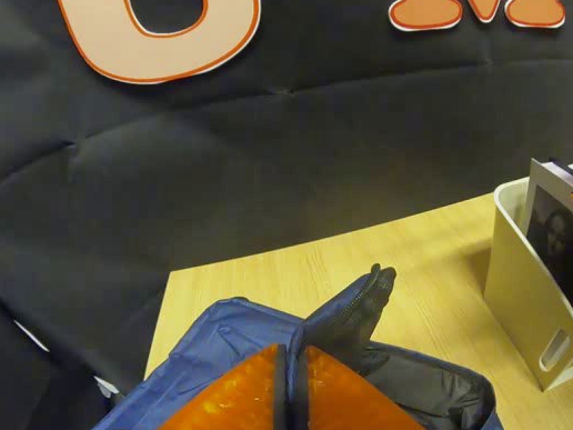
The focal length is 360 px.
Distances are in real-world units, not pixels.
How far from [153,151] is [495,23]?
60.3 cm

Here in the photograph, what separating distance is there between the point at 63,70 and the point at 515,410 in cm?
82.3

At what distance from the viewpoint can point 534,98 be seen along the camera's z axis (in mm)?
510

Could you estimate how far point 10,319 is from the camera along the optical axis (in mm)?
521

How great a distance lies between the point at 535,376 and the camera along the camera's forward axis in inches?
13.13

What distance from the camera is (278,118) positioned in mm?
515

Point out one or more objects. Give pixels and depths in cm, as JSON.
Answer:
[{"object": "white bookshelf rack", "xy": [530, 292], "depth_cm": 34.3}]

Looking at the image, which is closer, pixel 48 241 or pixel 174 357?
pixel 174 357

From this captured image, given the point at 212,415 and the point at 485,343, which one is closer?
the point at 212,415

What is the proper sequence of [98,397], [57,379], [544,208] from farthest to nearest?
1. [98,397]
2. [57,379]
3. [544,208]

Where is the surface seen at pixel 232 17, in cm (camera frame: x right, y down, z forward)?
(-7.0, -29.5, 39.7)

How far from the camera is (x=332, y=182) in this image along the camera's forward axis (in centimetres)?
60.8

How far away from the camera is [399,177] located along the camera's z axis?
611 mm

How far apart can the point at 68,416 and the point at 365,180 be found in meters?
0.801

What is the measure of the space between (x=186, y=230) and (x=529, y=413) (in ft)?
2.170

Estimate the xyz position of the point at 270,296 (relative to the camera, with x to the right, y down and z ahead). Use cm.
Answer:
(-2.8, 16.3, 61.5)

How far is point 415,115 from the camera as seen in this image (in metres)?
0.526

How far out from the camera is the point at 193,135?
522 mm
